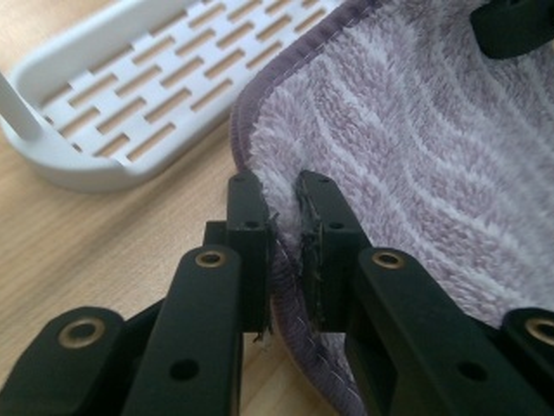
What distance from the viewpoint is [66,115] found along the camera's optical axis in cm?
14.0

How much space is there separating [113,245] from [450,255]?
0.11 metres

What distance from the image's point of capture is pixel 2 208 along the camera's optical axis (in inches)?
4.87

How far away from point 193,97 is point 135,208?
5.1 cm

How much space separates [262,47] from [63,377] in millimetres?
150

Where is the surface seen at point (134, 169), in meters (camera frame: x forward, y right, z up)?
(0.129, -0.050, 0.014)

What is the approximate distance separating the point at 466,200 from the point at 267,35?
0.11 metres

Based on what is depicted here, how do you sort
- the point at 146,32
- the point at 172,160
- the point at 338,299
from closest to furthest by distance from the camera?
the point at 338,299 → the point at 172,160 → the point at 146,32

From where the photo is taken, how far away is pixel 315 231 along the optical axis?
85mm

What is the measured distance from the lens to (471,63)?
14.9 cm

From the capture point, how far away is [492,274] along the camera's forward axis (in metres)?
0.11

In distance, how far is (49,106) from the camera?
0.14 metres

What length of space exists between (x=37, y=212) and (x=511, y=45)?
0.18 meters

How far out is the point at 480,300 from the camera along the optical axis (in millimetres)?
107

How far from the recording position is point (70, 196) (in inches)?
5.05

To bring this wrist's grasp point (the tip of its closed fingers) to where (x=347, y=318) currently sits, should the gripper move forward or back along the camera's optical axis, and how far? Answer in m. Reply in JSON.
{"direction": "back", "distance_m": 0.028}

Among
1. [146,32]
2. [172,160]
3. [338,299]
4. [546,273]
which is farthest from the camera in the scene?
[146,32]

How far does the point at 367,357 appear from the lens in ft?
0.24

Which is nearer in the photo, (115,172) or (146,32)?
(115,172)

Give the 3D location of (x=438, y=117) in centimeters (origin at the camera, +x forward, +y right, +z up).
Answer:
(14.0, 5.9, 3.3)

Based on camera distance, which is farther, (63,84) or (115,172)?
(63,84)

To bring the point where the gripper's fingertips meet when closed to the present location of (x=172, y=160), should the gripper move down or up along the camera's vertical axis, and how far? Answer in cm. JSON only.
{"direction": "up", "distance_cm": 2.0}

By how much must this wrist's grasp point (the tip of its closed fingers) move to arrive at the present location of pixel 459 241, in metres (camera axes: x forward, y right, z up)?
(0.004, 0.052, -0.008)

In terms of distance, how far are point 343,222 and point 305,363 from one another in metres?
0.04

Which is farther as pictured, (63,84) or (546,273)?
(63,84)

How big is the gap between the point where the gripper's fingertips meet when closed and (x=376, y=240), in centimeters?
2.8

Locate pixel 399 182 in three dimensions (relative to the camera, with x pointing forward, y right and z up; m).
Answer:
(0.124, 0.039, 0.008)
